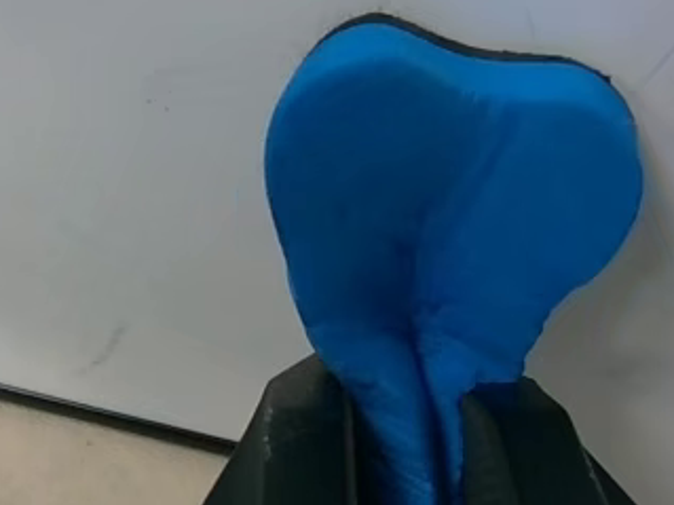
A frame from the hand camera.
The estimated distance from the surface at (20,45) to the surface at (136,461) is 8 centimeters.
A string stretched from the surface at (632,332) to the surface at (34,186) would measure 8 centimeters.
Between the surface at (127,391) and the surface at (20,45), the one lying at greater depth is the surface at (127,391).
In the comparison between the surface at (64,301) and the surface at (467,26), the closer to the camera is the surface at (467,26).
